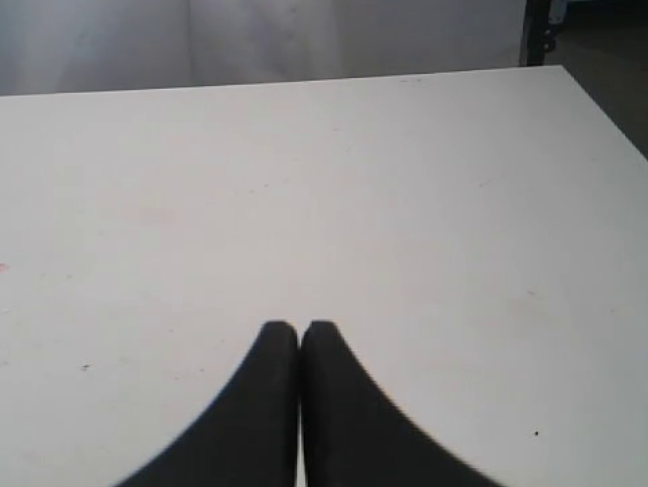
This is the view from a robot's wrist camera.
**So how far away from us is the spot at pixel (x=430, y=160) in this picture in millimetres? Format: JSON**
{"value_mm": 542}

**So how far away from us is the table near (x=265, y=171) in this picture in millimetres? Format: JSON**
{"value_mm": 533}

**So how far away from us is the spot at pixel (x=389, y=308) in this picture in millimetres? Format: JSON**
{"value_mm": 398}

**So how far away from us is the spot at pixel (x=503, y=143) in this picture in millimetres? Format: JSON**
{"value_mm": 565}

**So how far away from us is the spot at pixel (x=160, y=14) in this picture in millimetres? Format: JSON**
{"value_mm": 764}

**So how far away from us is the spot at pixel (x=125, y=323) in this picture in millimetres? Format: JSON**
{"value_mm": 390}

